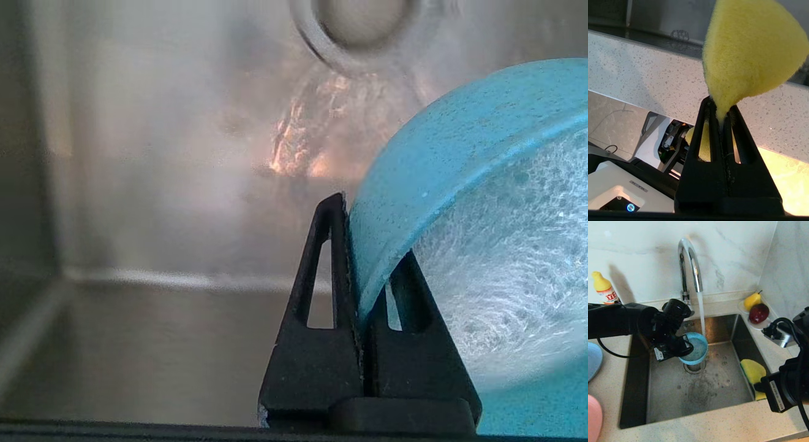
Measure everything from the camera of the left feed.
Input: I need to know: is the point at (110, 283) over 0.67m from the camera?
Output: No.
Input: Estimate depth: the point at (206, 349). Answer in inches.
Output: I'd estimate 13.0in.
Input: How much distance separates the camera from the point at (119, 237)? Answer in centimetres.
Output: 36.1cm from the camera.
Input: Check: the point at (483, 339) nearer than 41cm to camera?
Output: Yes.
